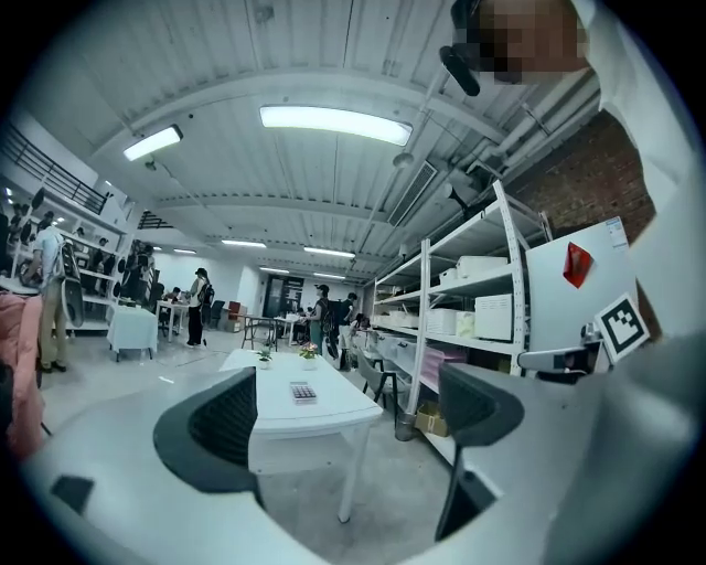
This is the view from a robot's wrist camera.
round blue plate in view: N.
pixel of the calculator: <300, 390>
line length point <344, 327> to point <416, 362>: 112 inches.
